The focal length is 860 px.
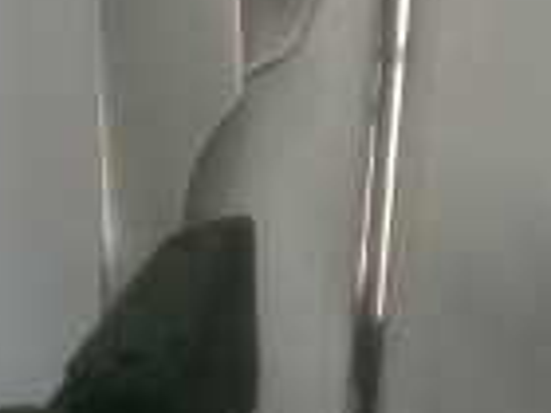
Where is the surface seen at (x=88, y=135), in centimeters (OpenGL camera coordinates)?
(-2.9, 1.1, -14.0)

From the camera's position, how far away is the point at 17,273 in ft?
0.460

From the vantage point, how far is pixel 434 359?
0.129 metres

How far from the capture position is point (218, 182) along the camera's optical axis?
0.447ft

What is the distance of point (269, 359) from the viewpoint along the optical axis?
0.438 ft

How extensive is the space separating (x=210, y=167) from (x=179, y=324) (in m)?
0.061

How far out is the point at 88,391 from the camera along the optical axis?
0.229ft

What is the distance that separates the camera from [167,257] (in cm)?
9.6

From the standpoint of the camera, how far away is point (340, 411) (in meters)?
0.131

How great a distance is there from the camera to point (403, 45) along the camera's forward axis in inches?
5.25

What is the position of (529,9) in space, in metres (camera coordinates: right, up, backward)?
(0.040, 0.031, -0.131)

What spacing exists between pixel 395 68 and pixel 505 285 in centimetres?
3.8

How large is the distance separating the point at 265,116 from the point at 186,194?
2.0cm

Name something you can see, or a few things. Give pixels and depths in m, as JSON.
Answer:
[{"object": "thin rod", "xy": [383, 241], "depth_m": 0.132}]
